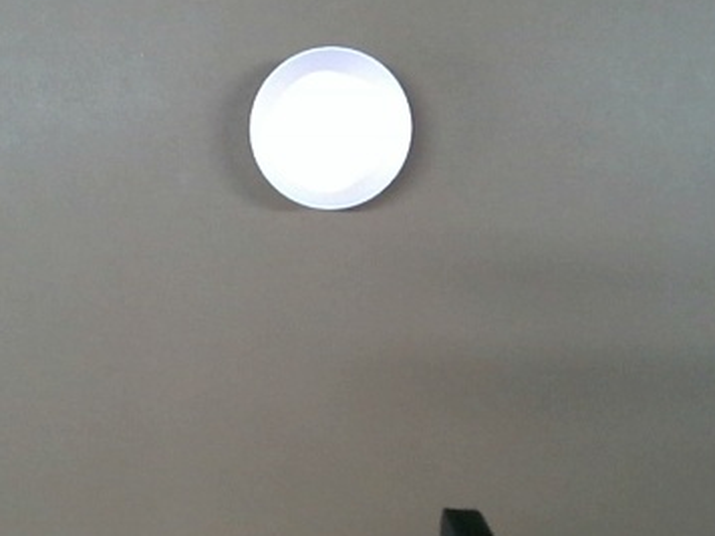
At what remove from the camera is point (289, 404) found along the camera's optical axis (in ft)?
2.140

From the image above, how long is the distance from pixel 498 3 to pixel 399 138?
13.6 cm

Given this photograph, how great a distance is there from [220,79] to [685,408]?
46.5 cm

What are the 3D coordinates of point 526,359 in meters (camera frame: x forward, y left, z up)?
(0.663, -0.136, -0.075)

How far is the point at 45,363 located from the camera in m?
0.631

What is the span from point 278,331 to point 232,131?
167 millimetres

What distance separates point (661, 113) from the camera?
645 mm

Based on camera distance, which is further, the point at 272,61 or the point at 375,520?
the point at 375,520

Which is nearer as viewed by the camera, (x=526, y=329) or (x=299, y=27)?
(x=299, y=27)

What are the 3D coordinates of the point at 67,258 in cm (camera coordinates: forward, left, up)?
(62.2, 24.0, 0.7)

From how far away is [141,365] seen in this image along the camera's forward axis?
2.094ft

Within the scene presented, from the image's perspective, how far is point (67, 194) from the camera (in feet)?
2.019

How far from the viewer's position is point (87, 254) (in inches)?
24.53

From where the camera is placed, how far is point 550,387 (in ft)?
2.188

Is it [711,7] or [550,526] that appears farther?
[550,526]

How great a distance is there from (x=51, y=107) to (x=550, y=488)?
519 mm

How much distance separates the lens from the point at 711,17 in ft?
2.095
